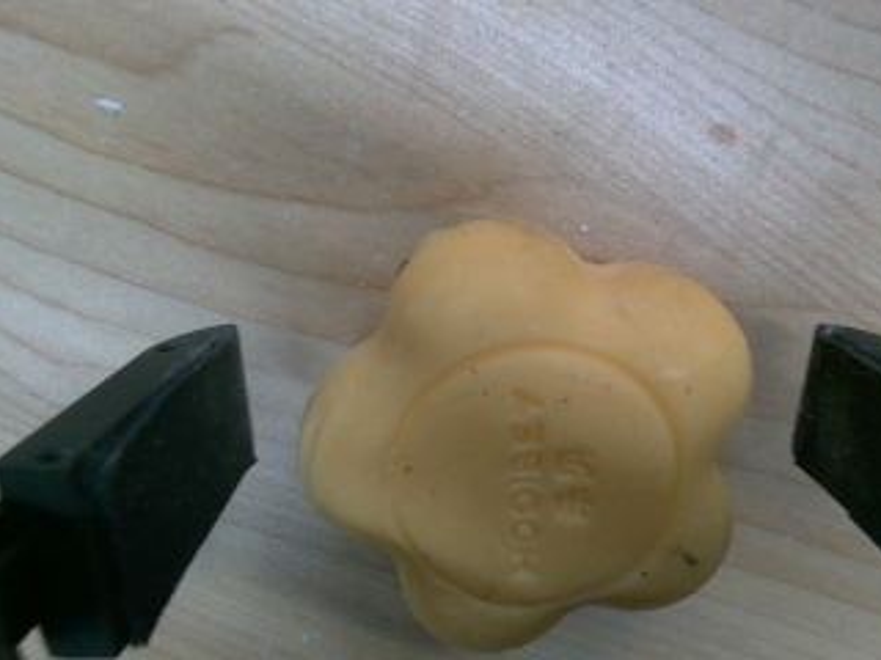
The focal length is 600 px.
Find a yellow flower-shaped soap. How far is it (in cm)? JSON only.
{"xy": [521, 422], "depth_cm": 7.5}
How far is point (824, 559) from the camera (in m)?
0.12
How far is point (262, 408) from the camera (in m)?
0.11
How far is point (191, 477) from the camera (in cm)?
7.4
